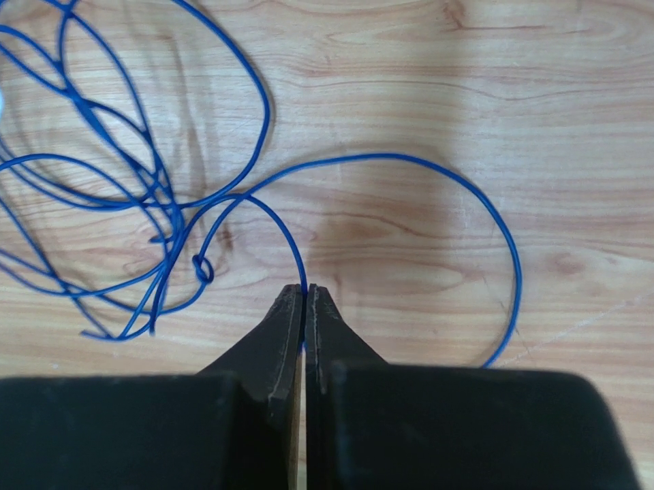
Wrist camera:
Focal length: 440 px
The distance of the surface at (328, 211) from the surface at (582, 369) is about 10.8 cm.
The distance of the surface at (436, 128) from the surface at (132, 156) is about 10.0 cm.
The distance of the surface at (597, 37) from the surface at (175, 30) is about 11.2 cm.
